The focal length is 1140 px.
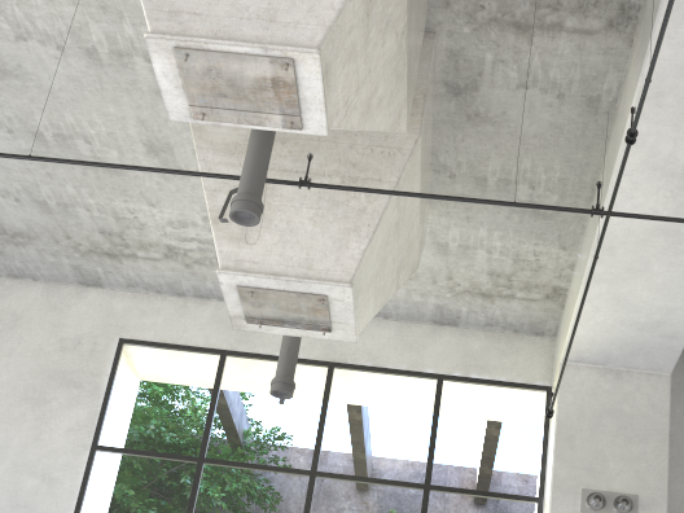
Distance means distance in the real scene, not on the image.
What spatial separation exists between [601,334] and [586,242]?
4.79ft

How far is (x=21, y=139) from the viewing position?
1329 cm

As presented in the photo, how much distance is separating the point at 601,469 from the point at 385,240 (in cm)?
524

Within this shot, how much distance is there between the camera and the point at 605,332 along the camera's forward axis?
1353cm

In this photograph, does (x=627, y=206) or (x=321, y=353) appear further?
(x=321, y=353)

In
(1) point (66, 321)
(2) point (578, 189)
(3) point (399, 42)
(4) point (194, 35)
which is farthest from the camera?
(1) point (66, 321)

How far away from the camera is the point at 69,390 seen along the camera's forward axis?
1540 cm

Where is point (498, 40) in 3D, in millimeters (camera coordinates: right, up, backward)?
(1444, 1973, -10661)

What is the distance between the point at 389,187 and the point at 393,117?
1033 mm

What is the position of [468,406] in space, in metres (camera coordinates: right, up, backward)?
(3.42, -4.05, -30.48)

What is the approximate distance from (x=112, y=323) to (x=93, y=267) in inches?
32.1

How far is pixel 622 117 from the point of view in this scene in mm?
10610

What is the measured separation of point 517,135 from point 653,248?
1848mm

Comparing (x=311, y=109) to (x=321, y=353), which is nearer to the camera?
(x=311, y=109)

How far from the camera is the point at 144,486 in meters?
31.6

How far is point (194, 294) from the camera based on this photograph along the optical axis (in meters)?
16.0

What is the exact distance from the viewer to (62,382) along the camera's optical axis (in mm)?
15472

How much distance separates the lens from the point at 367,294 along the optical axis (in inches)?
398

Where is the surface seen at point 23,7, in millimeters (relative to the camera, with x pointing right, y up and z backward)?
(-3034, 2363, -11326)

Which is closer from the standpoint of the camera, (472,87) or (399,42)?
(399,42)

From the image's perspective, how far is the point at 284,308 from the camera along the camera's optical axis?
9.82 metres

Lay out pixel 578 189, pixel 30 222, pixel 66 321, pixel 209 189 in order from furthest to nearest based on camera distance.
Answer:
pixel 66 321 > pixel 30 222 > pixel 578 189 > pixel 209 189

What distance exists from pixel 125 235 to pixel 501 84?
583 cm
